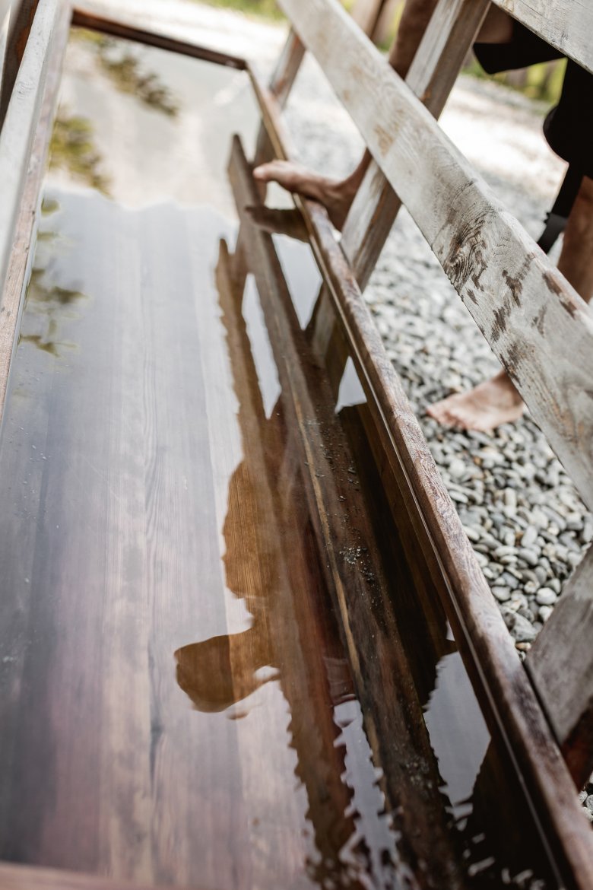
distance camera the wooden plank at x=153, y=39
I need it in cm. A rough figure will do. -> 426 centimetres
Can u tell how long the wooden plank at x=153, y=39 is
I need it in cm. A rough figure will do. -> 71 centimetres
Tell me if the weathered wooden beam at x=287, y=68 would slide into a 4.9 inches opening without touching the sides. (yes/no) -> yes
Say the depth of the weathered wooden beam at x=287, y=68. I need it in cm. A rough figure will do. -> 414 centimetres
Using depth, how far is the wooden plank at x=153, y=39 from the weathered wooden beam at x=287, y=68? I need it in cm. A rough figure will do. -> 57 centimetres
